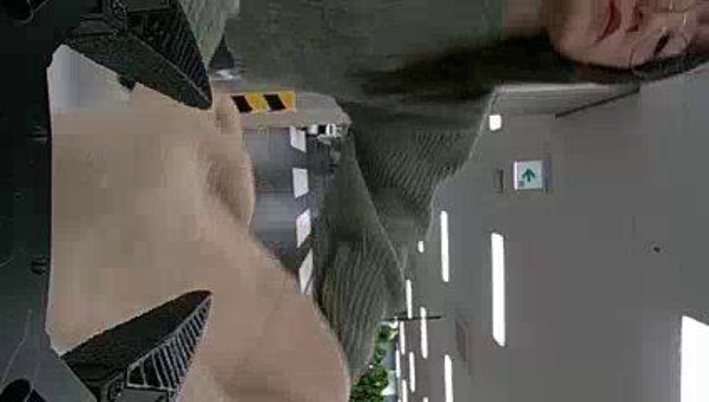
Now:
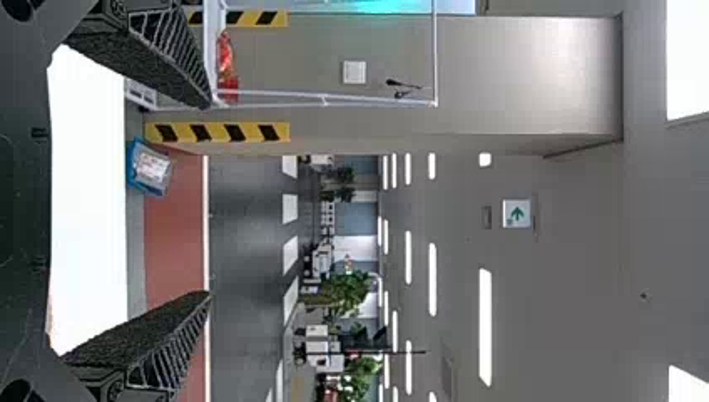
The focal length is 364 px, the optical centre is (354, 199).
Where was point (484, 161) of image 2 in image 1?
[495, 124]
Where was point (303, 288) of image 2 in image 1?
[317, 260]
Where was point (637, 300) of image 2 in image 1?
[650, 254]
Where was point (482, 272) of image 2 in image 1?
[494, 236]
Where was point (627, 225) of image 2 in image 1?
[642, 179]
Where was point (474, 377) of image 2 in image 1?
[488, 338]
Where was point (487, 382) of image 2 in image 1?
[500, 342]
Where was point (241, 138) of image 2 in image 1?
[248, 109]
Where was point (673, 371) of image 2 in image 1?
[686, 322]
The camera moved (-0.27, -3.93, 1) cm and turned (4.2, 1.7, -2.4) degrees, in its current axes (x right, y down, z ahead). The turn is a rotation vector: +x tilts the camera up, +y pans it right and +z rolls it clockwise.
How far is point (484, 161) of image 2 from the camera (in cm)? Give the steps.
In image 1: (495, 124)
Lens distortion: small
Without the rotation = (495, 124) rotated by (-4.2, -1.7, 2.4) degrees = (484, 158)
Disparity in y = 158 - 161 = -3 px, too small to triangulate
Depth by eye ≈ 406.5 cm
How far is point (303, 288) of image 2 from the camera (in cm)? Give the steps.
In image 1: (317, 260)
Lens distortion: small
Without the rotation = (317, 260) rotated by (-4.2, -1.7, 2.4) degrees = (302, 286)
Disparity in y = 286 - 288 = -2 px, too small to triangulate
Depth by eye ≈ 902.5 cm
